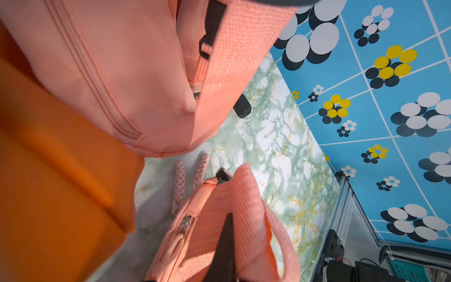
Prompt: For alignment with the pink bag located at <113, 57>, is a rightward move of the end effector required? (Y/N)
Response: N

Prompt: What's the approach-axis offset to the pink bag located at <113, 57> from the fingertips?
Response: The pink bag located at <113, 57> is 3.4 inches ahead.

